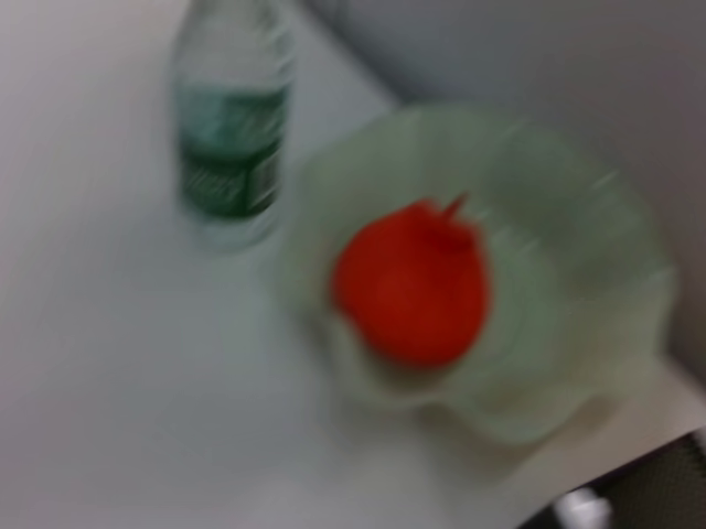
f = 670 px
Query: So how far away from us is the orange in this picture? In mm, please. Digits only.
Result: 341
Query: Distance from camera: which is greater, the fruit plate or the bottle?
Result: fruit plate
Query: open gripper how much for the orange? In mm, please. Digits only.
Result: 84
